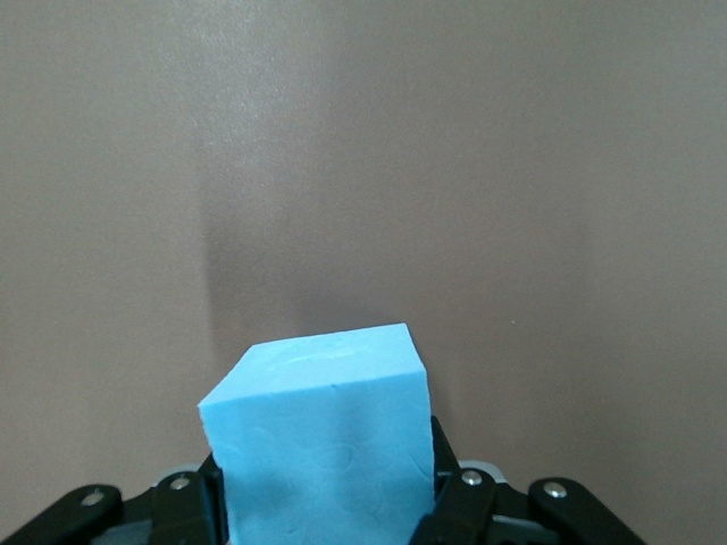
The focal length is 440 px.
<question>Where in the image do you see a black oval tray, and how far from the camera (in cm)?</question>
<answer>Not in view</answer>
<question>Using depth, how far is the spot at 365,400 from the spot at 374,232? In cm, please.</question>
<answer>7.6</answer>
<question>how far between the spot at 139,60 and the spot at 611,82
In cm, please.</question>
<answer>17.7</answer>
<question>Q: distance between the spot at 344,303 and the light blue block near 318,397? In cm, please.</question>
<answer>6.6</answer>
